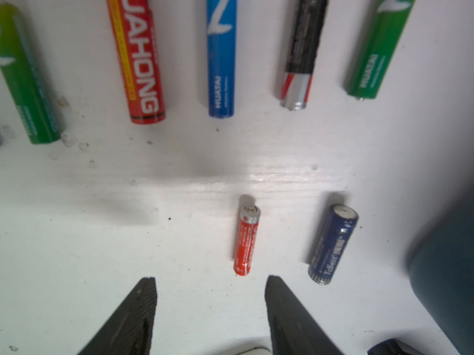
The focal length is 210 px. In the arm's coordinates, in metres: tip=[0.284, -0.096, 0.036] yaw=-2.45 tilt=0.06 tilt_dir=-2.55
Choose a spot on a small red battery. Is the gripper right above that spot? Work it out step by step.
Small red battery: at (247, 240)
Spot straight below the gripper: (211, 238)
Gap right in the image ≈ 0.019 m
Gap up in the image ≈ 0.006 m
Image right, in the arm's axes = (cos(yaw), sin(yaw)) = (cos(-2.45), sin(-2.45)) = (-0.770, -0.638)
Image up, in the arm's axes = (-sin(yaw), cos(yaw)) = (0.638, -0.770)
Move = gap right × image right + gap up × image up = 0.019 × (-0.770, -0.638) + 0.006 × (0.638, -0.770) = (-0.011, -0.017) m
New position = tip + move = (0.284, -0.096) + (-0.011, -0.017) = (0.273, -0.113) m
Length of the move = √((-0.011)² + (-0.017)²) = 0.02025 m
Lined up (within 0.02 m)? 0.02025 ≥ 0.02, so no
